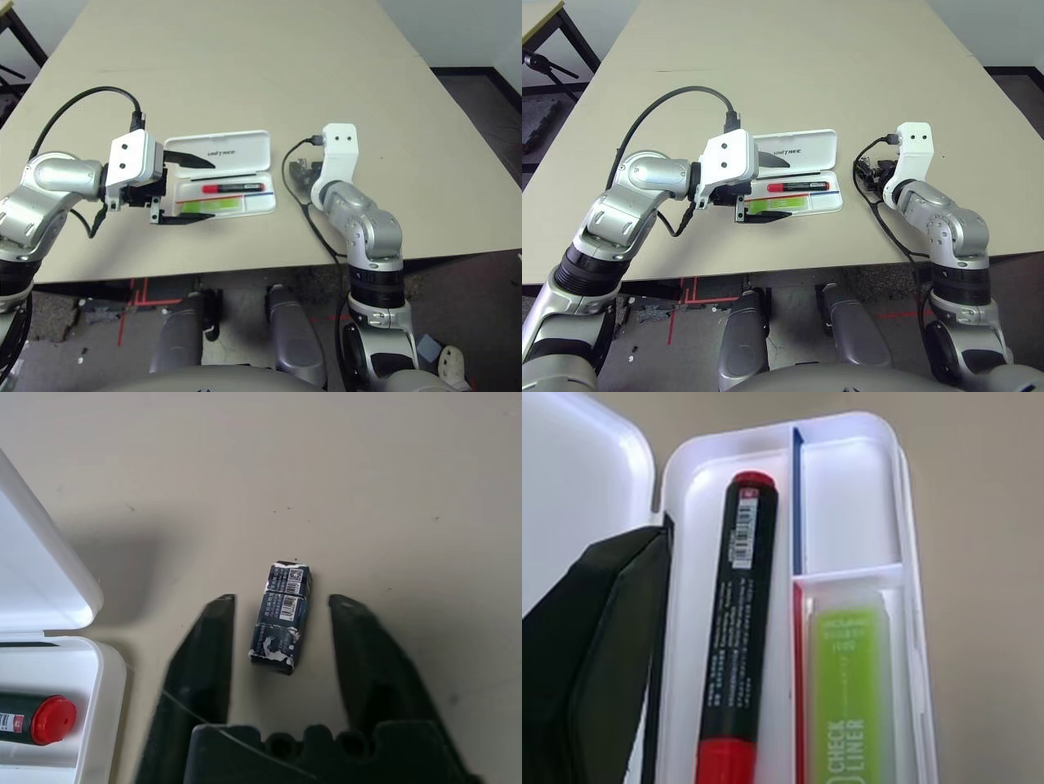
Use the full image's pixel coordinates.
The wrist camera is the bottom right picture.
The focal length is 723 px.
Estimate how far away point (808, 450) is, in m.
0.260
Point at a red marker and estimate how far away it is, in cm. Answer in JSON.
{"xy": [724, 647], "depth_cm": 21.8}
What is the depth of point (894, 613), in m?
0.224
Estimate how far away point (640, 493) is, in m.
0.248
